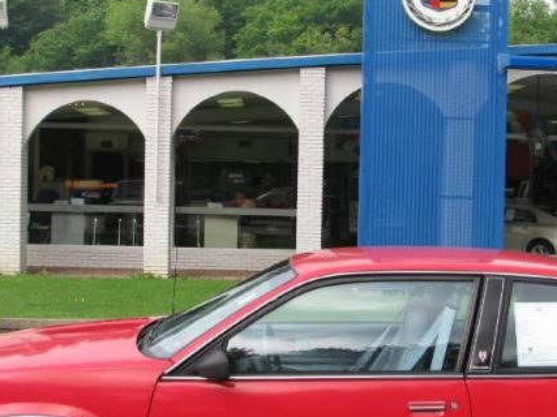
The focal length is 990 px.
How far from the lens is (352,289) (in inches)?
191

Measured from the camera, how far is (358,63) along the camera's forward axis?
1747cm

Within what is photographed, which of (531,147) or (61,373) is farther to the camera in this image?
(531,147)

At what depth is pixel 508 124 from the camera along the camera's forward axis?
67.5 ft

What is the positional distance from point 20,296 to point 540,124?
11150 millimetres

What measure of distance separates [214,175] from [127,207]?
1.91 m

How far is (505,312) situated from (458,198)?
1137 centimetres

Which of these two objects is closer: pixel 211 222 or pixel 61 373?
pixel 61 373

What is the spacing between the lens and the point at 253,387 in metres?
4.60

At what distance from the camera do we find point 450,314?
4.76 metres

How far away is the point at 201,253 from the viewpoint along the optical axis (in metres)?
19.8

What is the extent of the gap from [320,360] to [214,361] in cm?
51

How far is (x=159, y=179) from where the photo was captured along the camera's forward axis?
17.8 metres

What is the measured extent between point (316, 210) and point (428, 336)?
12.9 meters

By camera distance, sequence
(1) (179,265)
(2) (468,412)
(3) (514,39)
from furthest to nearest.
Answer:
(3) (514,39) → (1) (179,265) → (2) (468,412)

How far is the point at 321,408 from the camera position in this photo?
454 centimetres

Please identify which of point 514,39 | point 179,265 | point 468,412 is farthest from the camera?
point 514,39

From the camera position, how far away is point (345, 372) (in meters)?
4.64

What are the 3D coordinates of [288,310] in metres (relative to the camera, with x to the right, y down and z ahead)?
(0.05, 0.49, 4.78)

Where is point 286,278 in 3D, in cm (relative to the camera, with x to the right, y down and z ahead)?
(4, 35, 496)

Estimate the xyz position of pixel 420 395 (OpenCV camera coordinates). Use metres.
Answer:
(0.66, 0.86, 4.54)

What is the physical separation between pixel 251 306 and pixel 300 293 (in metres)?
0.25
